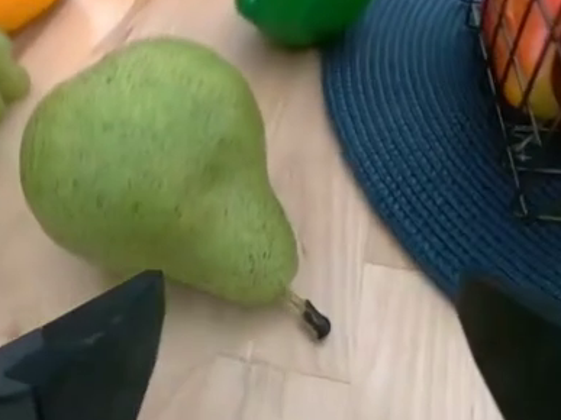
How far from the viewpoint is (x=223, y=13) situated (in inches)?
10.73

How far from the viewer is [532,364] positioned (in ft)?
0.268

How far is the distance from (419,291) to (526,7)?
0.126 metres

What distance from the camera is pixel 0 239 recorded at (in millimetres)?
179

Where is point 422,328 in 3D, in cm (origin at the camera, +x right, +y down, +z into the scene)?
(5.0, 4.2, 16.8)

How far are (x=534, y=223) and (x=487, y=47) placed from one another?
9.8 centimetres

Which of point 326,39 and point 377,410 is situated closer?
point 377,410

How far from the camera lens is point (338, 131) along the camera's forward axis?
21.9cm

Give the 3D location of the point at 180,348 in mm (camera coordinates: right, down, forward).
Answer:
(-34, 47, 159)

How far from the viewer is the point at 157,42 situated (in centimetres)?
13.9

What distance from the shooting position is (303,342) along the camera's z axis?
16.2 centimetres

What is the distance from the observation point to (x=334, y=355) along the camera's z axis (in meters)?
0.160

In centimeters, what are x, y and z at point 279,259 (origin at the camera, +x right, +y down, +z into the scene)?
(-0.1, 1.6, 15.2)

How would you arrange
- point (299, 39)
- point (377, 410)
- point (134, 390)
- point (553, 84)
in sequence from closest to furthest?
1. point (134, 390)
2. point (377, 410)
3. point (553, 84)
4. point (299, 39)

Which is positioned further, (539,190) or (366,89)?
(366,89)

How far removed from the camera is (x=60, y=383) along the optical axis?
6.2 centimetres

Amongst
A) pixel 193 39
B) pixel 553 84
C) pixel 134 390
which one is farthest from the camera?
pixel 193 39

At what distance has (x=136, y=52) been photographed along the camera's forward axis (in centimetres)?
13.5

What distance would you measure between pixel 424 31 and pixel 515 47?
0.248ft

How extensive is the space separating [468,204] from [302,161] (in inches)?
2.84

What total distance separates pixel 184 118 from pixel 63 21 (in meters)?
0.187

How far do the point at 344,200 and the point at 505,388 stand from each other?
0.116m

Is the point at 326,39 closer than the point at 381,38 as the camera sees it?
Yes
